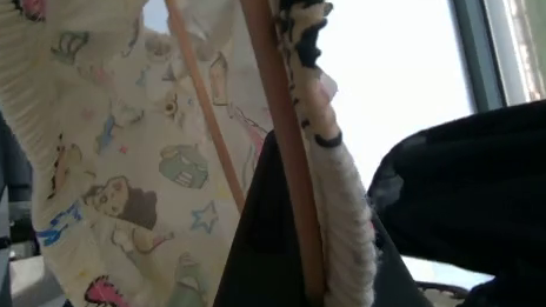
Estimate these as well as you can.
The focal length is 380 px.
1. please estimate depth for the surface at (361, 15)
~1105 mm.
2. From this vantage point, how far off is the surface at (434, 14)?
~1163 mm.
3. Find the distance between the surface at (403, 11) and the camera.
~1139 mm.
